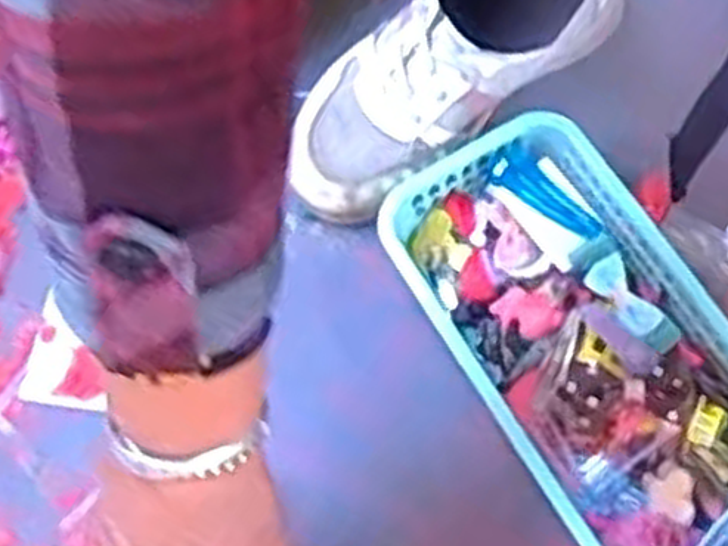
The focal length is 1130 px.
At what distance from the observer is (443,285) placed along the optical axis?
25.76 inches

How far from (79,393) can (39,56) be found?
0.370 m

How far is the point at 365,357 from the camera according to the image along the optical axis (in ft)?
2.158

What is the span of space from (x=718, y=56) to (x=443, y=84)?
0.186 m

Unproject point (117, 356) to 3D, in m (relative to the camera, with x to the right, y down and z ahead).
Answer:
(-0.080, 0.027, 0.383)

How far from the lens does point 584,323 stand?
0.612 metres

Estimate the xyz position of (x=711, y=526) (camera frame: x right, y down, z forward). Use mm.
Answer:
(181, 131, 588)

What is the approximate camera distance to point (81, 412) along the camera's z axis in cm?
65.4

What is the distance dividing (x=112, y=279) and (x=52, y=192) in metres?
0.033

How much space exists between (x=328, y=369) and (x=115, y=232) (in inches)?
12.31

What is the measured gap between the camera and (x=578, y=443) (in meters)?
0.619

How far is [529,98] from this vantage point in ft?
2.246

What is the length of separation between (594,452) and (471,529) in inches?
3.10

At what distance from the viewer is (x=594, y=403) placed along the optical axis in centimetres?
59.0

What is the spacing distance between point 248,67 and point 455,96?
307mm

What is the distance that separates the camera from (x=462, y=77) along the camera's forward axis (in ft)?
2.058

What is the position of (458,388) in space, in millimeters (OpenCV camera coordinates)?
(56, 66, 654)

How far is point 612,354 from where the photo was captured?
0.606m
